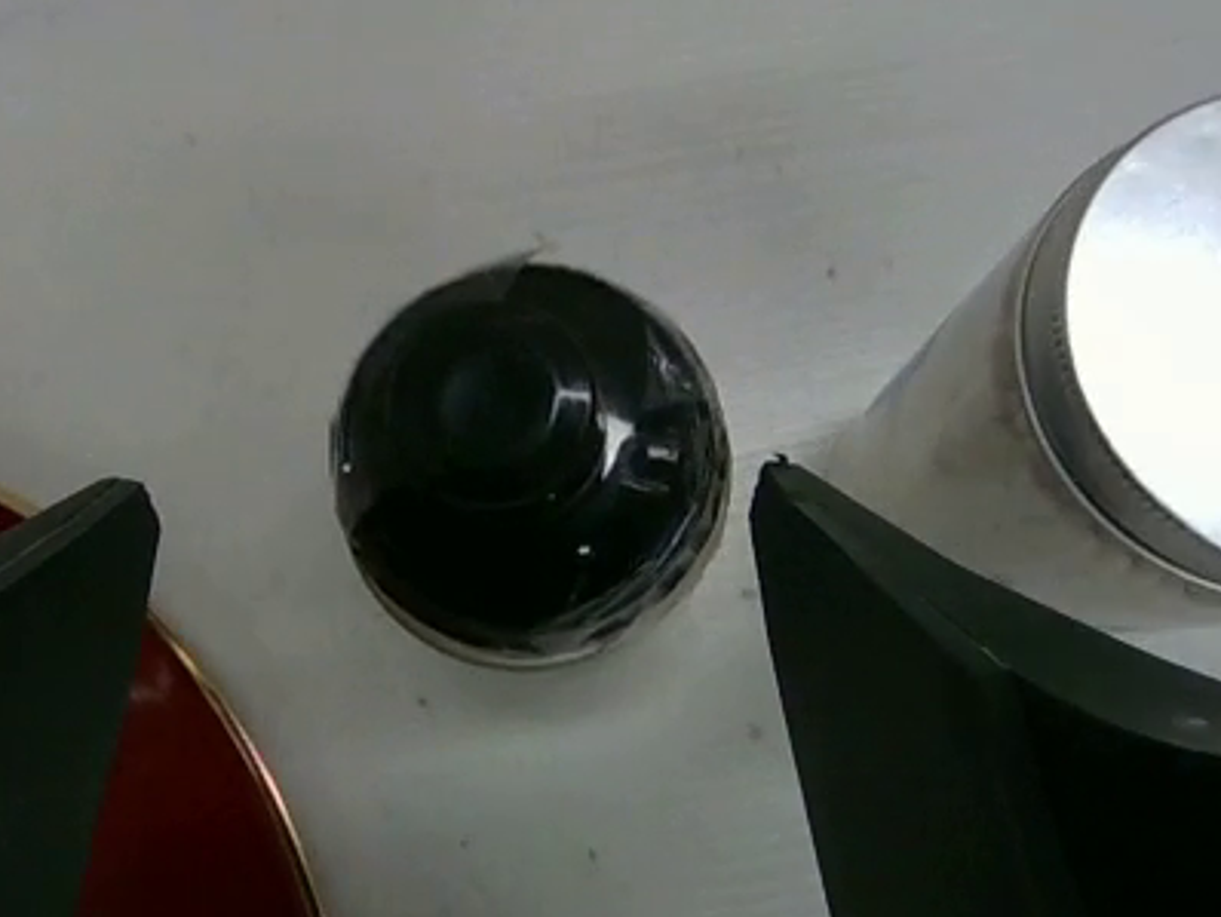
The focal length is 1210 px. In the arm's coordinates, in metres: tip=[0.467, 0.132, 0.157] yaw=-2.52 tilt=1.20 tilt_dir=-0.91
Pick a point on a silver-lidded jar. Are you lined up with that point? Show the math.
Silver-lidded jar: pixel (1191, 412)
Where the gripper would land if it went straight down: (449, 501)
Gap right in the picture ≈ 0.081 m
Gap up in the picture ≈ 0.003 m
Picture right, in the arm's axes = (cos(yaw), sin(yaw)) = (cos(-2.52), sin(-2.52)) = (-0.813, -0.582)
Picture up, in the arm's axes = (-sin(yaw), cos(yaw)) = (0.582, -0.813)
Move = gap right * picture right + gap up * picture up = 0.081 * (-0.813, -0.582) + 0.003 * (0.582, -0.813) = (-0.064, -0.050) m
Target = tip + move = (0.467, 0.132) + (-0.064, -0.050) = (0.403, 0.082) m
Distance to move = sqrt((-0.064)^2 + (-0.050)^2) = 0.081 m
Lined up (within 0.02 m)? 0.081 >= 0.02, so no
